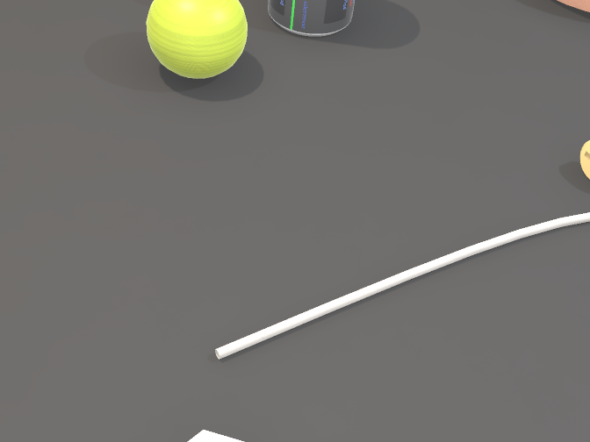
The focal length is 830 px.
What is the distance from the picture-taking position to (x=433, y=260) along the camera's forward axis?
467 millimetres

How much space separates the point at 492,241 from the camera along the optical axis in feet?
1.579

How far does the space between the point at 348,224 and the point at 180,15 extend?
6.90 inches

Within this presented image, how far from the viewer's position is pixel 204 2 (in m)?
0.533

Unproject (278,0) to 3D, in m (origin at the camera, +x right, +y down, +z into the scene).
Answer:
(-0.012, -0.164, 0.613)

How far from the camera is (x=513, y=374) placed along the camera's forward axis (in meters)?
0.423

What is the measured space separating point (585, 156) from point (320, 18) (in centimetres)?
21.5

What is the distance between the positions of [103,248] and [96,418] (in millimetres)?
107

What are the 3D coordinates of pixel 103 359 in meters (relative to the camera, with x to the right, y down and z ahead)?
(-0.095, 0.068, 0.408)

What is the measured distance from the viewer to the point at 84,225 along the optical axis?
0.470m

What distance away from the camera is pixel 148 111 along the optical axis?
546mm

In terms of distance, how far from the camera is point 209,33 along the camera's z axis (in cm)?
53.3

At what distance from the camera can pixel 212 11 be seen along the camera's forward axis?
0.532 metres

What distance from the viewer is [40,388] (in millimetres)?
394

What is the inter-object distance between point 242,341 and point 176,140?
0.166m

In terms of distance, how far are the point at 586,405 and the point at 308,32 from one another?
33.9cm

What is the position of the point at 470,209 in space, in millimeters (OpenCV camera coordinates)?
(108, -7, 507)
